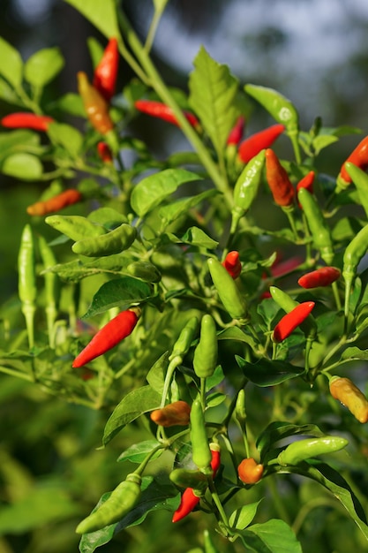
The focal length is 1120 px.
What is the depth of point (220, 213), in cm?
62.2
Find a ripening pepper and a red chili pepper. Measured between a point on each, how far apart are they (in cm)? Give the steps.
Ripening pepper: pixel (108, 337), depth: about 46.0 cm
Red chili pepper: pixel (191, 493), depth: about 43.9 cm
Difference in the image plane: about 6.9 cm
Depth difference = 46.0 - 43.9 = 2.1 cm
Distance = sqrt(difference in the image plane^2 + depth difference^2) = sqrt(6.9^2 + 2.1^2) = 7.2 cm
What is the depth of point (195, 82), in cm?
58.4
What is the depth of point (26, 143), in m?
0.646
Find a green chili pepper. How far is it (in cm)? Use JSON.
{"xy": [27, 280], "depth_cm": 53.7}
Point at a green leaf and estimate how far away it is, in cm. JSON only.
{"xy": [214, 97], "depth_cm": 58.3}
